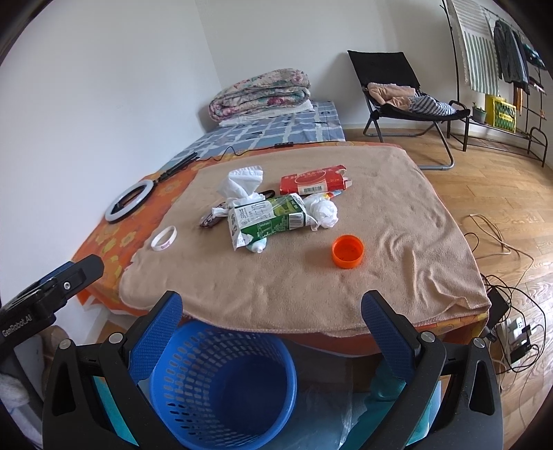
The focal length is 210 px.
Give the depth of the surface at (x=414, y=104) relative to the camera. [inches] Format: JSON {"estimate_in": 30.2}
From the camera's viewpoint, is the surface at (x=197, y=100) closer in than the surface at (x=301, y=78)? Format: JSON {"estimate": false}
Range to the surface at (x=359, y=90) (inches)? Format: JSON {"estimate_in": 56.7}
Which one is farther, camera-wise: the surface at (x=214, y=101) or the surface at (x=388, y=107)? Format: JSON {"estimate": "surface at (x=214, y=101)"}
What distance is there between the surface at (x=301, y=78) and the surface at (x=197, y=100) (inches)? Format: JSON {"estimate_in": 31.6}
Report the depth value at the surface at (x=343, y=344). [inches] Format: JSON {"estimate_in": 11.5}
